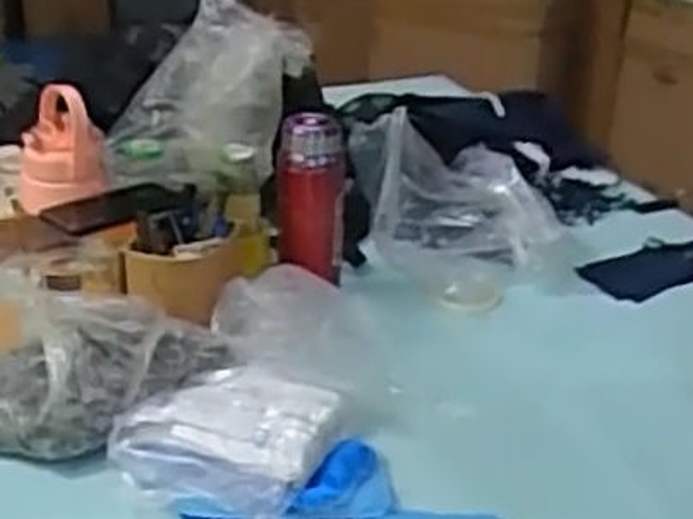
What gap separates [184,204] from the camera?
128.2cm

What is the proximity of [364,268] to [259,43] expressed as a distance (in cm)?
31.5

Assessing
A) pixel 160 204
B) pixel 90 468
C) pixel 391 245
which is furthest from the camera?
pixel 391 245

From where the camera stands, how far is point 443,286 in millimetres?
1404

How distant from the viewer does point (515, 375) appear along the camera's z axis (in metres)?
1.195

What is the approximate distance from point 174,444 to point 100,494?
0.265 ft

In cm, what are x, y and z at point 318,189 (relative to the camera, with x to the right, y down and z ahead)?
(-3.2, -7.9, 126.7)

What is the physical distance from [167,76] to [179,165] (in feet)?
0.498

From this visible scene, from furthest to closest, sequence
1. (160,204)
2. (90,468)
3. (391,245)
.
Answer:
(391,245), (160,204), (90,468)

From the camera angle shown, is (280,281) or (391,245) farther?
(391,245)

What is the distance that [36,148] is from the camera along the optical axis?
50.55 inches

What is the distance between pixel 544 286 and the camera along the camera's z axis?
1.384 m

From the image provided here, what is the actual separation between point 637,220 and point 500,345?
0.443m

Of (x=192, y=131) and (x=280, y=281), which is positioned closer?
(x=280, y=281)

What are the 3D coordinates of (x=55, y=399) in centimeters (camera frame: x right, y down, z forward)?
(-27.0, 13.1, 104.7)

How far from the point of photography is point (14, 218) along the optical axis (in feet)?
4.377

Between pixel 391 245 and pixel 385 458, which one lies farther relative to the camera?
pixel 391 245

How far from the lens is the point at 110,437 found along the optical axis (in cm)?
104.3

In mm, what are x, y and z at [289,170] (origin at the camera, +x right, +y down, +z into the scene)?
(-64, -99, 1254)

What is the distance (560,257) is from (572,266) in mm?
28

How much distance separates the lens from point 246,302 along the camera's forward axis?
118.4 cm

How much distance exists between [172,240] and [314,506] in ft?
1.359

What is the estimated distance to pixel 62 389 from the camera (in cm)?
104.7
